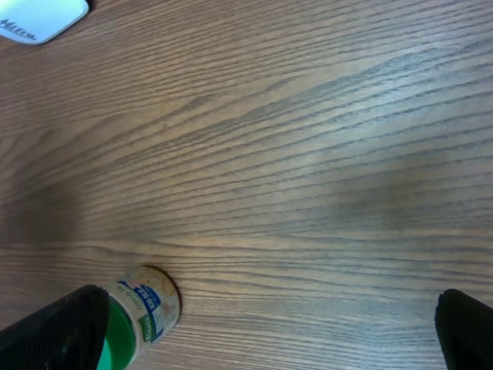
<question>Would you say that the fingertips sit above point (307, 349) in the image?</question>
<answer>Yes.</answer>
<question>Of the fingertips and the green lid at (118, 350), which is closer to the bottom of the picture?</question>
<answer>The green lid at (118, 350).</answer>
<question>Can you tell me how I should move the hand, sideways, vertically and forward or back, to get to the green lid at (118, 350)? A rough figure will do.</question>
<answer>Left 12 centimetres, down 14 centimetres, forward 9 centimetres.</answer>
